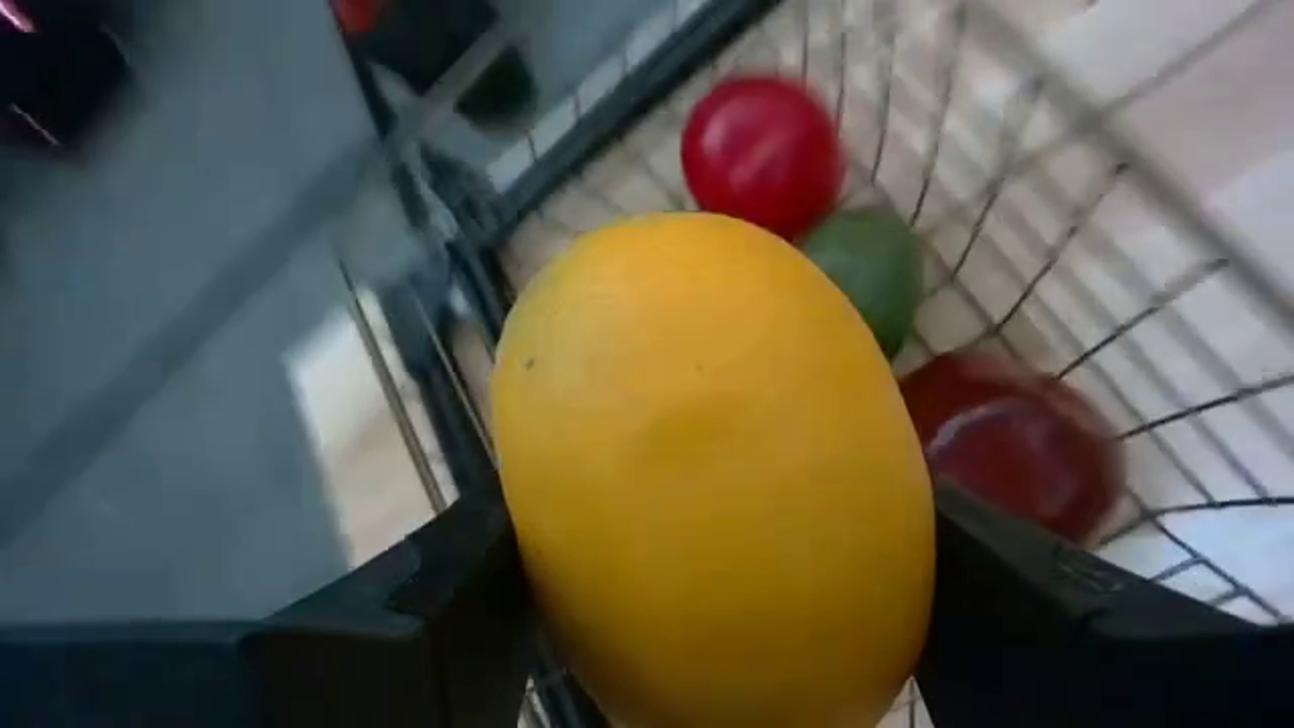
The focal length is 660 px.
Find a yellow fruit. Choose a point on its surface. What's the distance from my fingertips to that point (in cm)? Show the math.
Where the fingertips would meet: at (713, 484), depth ≈ 11.0 cm
Yellow fruit: at (706, 476), depth ≈ 7.1 cm
Ahead = object depth - fingertip depth = 7.1 - 11.0 = -3.9 cm
Right of the fingertips ≈ -0.4 cm
Down from the fingertips ≈ -0.8 cm
Distance = √(ahead² + right² + down²) = √((-3.9)² + (-0.4)² + (-0.8)²) = 4.0 cm
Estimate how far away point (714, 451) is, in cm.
7.1
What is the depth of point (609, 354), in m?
0.075
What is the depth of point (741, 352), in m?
0.073
